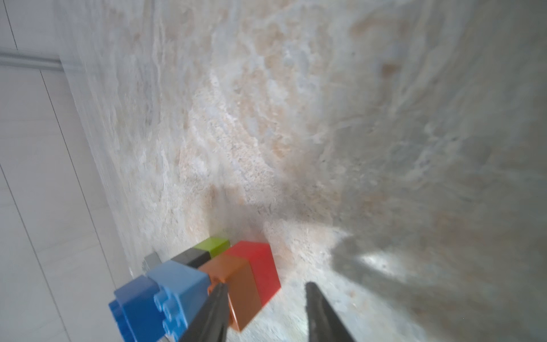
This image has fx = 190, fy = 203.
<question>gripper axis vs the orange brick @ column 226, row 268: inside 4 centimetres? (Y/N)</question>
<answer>Y</answer>
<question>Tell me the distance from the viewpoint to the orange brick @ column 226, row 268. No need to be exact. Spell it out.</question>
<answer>Eleven centimetres</answer>
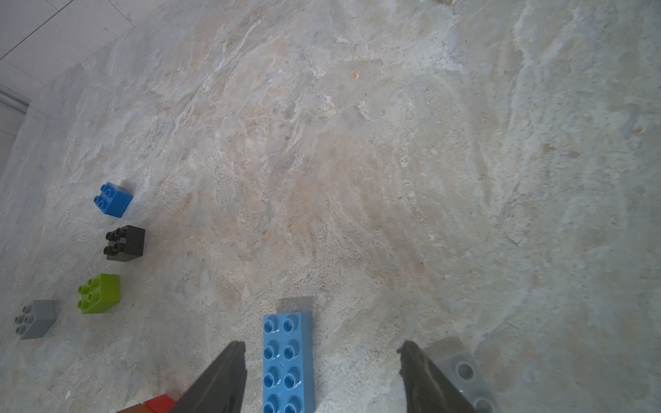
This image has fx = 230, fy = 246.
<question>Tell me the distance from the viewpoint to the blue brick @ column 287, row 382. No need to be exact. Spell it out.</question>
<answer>Sixteen centimetres</answer>
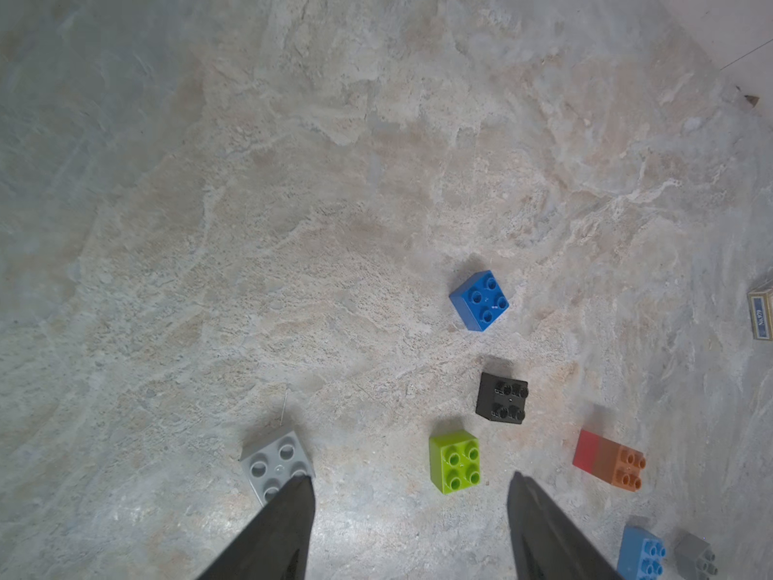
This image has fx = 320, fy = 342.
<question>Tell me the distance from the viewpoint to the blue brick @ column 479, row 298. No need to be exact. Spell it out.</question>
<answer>Twenty-three centimetres</answer>
